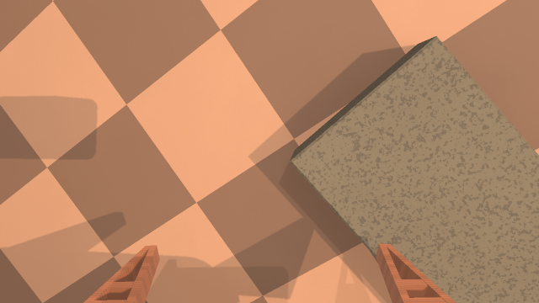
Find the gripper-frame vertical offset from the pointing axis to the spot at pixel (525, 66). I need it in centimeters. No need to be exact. up: 5 cm
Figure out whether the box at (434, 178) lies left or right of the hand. right
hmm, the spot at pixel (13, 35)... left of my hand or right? left
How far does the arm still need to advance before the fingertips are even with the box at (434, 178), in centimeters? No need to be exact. 1 cm
